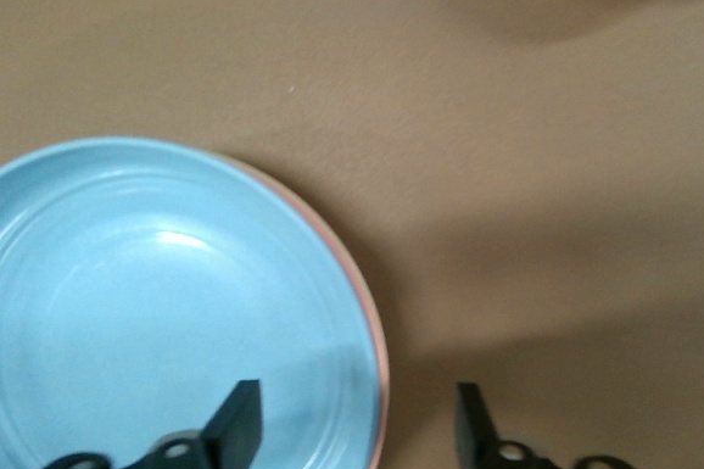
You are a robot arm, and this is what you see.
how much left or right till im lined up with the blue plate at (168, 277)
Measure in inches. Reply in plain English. Seen from the wrist camera, the blue plate at (168, 277) is offset from the fingertips by 3.7 in left.
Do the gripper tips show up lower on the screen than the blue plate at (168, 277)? Yes.
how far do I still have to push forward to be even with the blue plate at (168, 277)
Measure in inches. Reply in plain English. The blue plate at (168, 277) lies ahead of the gripper tips, along the gripper axis, by 2.4 in.
